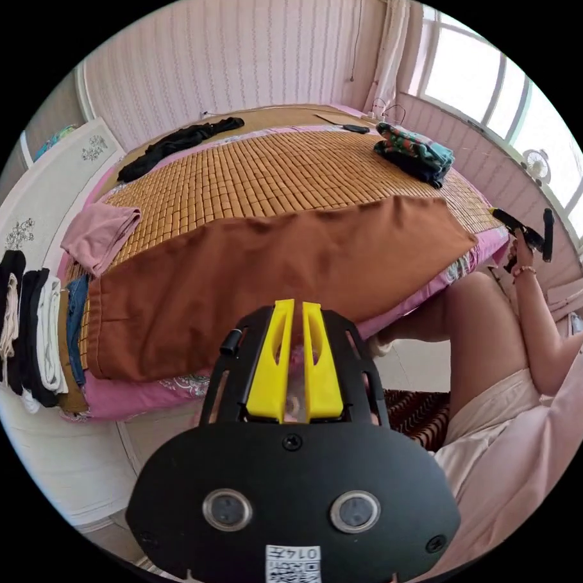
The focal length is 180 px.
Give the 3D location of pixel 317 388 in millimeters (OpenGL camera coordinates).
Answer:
(10, -39, -66)

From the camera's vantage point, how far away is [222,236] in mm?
338

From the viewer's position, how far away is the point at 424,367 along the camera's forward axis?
0.746 m

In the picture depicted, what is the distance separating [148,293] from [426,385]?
1182mm

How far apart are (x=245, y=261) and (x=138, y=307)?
234 millimetres

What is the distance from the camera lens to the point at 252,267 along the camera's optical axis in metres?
0.320

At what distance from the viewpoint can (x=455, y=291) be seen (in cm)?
33.6

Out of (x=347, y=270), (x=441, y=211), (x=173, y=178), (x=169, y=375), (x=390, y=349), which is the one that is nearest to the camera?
(x=169, y=375)

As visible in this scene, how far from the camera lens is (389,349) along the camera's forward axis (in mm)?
758

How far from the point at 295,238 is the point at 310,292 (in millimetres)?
121

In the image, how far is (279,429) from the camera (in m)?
0.047

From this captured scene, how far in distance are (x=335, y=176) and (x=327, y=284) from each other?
0.445 m

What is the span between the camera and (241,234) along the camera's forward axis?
1.158ft

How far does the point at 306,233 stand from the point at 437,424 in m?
0.490

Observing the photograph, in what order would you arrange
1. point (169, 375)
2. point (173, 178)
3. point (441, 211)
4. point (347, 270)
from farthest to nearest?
point (173, 178), point (441, 211), point (347, 270), point (169, 375)

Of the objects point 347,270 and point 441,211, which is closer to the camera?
point 347,270

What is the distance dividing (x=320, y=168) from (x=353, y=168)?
12.9 cm

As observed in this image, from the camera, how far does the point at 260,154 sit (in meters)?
0.603

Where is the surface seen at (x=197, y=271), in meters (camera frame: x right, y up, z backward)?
(-0.173, 0.038, -0.307)

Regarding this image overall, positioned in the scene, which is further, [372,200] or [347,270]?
[372,200]

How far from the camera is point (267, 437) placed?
45 millimetres

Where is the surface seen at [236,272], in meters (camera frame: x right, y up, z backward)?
(-0.099, 0.034, -0.315)

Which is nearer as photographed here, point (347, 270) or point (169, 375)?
point (169, 375)
